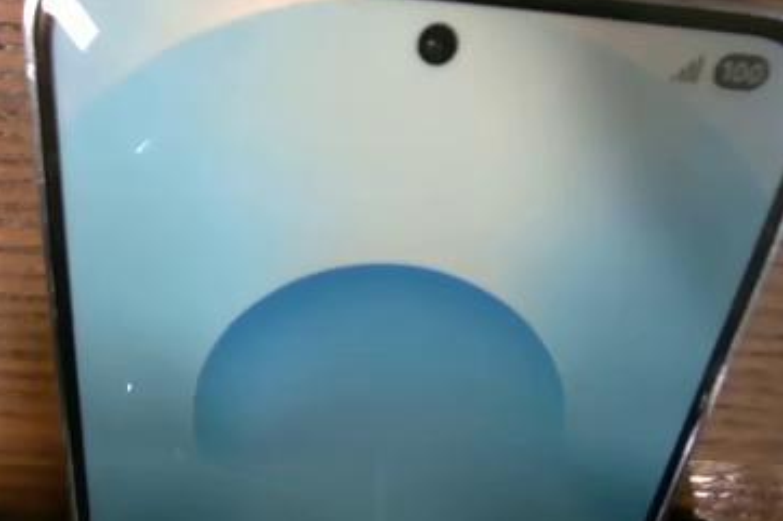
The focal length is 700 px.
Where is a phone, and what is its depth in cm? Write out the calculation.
Position in the image: (425, 182)
Endpoints: (55, 314), (742, 314)
Size in the image = 742 - 55 = 687 px
Real size: about 7.2 cm
Depth = focal length * real size / size in the image = 700 * 7.2 / 687 = 7.3 cm
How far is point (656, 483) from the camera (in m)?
0.082
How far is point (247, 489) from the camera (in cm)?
8.3
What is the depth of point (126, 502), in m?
0.084
